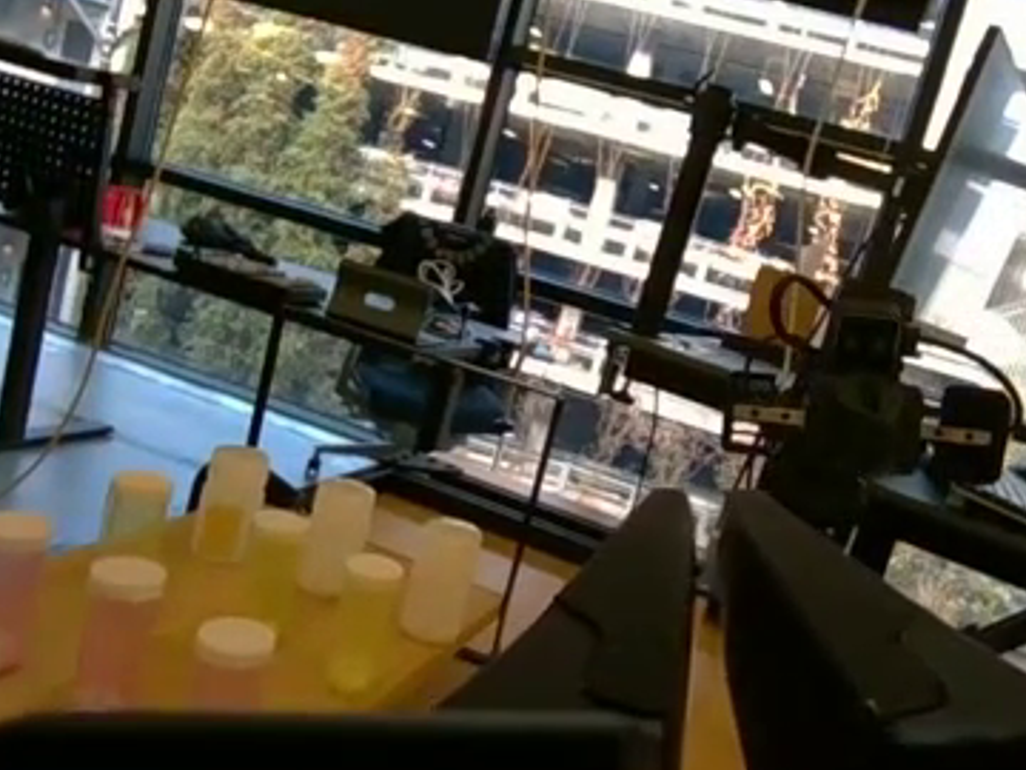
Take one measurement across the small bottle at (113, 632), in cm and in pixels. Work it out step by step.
Real span ≈ 2.5 cm
Opposite edges: (82, 629), (150, 637)
Apparent span = √((150 − 82)² + (637 − 629)²) = 68 px
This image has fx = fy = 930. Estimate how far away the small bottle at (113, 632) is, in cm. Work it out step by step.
Distance = focal length × real span / apparent span = 930 × 2.5 / 68 = 34.2 cm
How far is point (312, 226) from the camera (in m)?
3.513
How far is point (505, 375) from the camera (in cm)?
249.6
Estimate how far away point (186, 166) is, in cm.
361.2
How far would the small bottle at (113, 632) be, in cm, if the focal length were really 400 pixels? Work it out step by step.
Distance = focal length × real span / apparent span = 400 × 2.5 / 68 = 14.7 cm
